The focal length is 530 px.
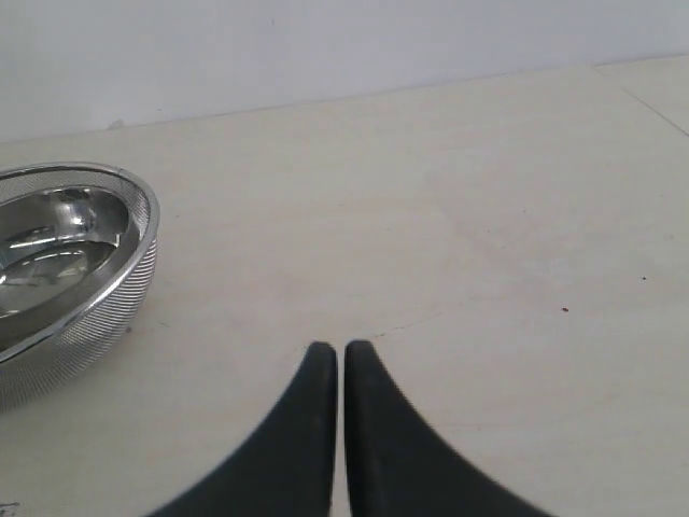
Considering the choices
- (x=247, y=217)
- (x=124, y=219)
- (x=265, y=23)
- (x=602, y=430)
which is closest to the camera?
(x=602, y=430)

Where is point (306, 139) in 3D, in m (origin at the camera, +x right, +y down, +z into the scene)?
(-0.039, -0.103, 0.569)

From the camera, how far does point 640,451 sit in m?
0.252

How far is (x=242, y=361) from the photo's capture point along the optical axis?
0.324 metres

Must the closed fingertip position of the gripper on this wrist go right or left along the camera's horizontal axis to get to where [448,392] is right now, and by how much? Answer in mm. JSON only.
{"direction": "right", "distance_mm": 58}

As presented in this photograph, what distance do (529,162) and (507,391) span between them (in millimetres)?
256

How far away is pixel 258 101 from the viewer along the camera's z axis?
64.2 cm

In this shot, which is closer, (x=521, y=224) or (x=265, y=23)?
(x=521, y=224)

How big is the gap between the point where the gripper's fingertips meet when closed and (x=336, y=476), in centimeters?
16.3

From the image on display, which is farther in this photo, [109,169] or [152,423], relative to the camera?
[109,169]

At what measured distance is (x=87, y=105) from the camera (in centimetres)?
62.2

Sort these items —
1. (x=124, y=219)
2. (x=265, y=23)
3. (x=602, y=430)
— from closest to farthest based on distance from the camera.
(x=602, y=430), (x=124, y=219), (x=265, y=23)

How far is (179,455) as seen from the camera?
277mm

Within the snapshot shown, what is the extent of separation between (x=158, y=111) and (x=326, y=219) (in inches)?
12.31

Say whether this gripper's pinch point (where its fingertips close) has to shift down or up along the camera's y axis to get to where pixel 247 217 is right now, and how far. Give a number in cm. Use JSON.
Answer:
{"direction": "up", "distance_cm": 4.8}

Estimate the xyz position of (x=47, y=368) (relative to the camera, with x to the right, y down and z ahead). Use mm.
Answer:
(-152, 69, 276)

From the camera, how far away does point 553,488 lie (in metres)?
0.243

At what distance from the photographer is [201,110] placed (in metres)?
0.639

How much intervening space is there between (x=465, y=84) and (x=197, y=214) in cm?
36.8

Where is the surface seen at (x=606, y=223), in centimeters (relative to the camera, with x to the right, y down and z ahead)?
(19.5, -0.9, 39.4)

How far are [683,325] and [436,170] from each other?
9.32 inches

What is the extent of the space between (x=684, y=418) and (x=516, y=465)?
88mm

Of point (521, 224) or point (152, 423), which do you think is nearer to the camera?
point (152, 423)

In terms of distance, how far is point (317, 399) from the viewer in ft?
0.302

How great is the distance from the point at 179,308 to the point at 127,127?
1.176 feet

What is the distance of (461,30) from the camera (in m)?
0.615

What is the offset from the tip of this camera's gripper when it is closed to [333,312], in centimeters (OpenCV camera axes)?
(-0.6, 1.9, 22.9)
